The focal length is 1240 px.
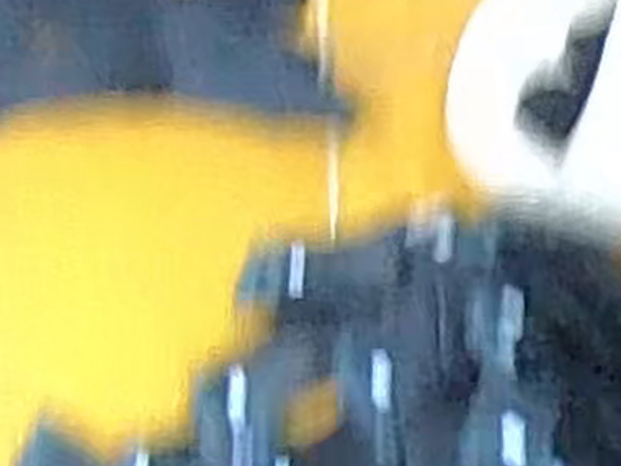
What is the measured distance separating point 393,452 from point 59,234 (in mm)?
152

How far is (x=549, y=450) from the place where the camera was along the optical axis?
45.2 centimetres

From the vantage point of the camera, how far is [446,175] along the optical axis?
19.47 inches

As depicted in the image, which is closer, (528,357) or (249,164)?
(528,357)

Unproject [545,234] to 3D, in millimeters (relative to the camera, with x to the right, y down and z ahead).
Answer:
(90, 1, 476)

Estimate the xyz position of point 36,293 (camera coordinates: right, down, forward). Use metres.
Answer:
(-0.104, 0.023, 0.477)

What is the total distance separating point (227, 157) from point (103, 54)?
6.4 centimetres

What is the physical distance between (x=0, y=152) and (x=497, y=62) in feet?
0.636

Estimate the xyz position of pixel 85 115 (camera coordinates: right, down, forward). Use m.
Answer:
(-0.088, -0.046, 0.485)

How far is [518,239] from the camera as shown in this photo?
18.88 inches

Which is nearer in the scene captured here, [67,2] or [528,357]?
[528,357]

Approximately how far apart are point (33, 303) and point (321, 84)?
0.140 m

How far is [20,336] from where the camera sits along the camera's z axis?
0.472m

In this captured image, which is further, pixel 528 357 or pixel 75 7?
pixel 75 7

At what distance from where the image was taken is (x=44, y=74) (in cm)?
48.3

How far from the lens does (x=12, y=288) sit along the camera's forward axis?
47.5 centimetres

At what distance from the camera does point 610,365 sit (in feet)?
1.491

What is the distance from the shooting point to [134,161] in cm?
48.7

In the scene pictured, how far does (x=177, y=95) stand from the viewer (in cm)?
48.9

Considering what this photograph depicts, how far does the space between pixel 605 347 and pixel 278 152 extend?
144 millimetres

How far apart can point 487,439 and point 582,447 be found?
0.034m
